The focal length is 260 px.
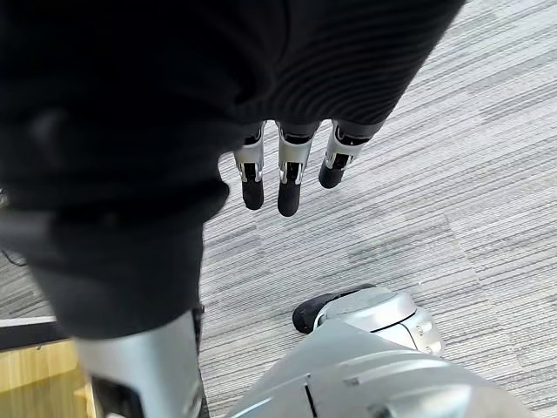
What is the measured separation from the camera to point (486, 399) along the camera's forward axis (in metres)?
0.093

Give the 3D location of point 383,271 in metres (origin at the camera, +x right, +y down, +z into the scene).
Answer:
(0.219, 0.103, 0.512)

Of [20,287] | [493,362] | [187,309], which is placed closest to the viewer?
[187,309]

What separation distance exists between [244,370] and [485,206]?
0.570 metres

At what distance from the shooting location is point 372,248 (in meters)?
0.526

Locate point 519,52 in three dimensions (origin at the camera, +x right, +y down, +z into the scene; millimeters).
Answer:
(495, -330, 510)

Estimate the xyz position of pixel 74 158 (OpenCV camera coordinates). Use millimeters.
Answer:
(-29, -9, 39)

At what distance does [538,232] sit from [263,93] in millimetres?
615

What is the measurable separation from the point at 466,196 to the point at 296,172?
479 mm

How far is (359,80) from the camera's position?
6.5 cm

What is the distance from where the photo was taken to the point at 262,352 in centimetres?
55.1

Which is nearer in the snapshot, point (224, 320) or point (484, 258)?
point (484, 258)

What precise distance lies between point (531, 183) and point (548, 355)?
29.4 centimetres

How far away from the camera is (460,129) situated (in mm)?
518

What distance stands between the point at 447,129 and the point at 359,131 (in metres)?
0.539

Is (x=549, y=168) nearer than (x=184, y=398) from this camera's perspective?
No

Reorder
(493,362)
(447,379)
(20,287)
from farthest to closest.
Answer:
(20,287) → (493,362) → (447,379)

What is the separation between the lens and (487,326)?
44.8 cm

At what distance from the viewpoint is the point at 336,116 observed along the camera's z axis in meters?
0.081

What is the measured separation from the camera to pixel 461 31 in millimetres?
551

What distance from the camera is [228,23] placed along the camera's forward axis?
0.039 metres

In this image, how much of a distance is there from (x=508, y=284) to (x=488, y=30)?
51.5 centimetres

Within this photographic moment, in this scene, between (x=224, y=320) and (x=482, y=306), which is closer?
(x=482, y=306)
